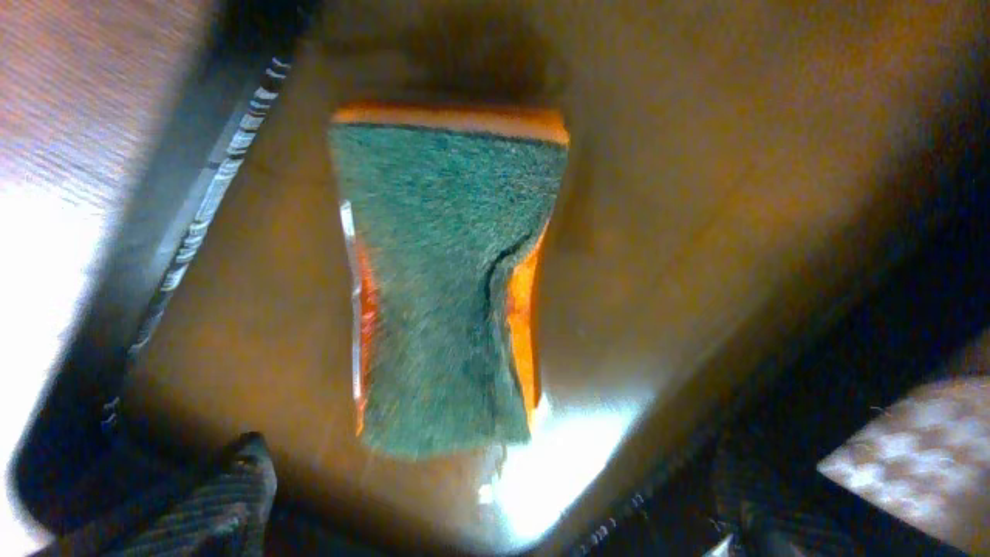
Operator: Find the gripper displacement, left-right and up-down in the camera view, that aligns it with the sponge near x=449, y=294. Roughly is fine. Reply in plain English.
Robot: In its own frame, the gripper should go toward the sponge near x=449, y=294 by 12 millimeters left and 9 millimeters up.
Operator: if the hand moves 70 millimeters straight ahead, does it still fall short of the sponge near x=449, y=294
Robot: Nope
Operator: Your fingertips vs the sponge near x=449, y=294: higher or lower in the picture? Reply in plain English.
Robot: The fingertips are lower in the picture.
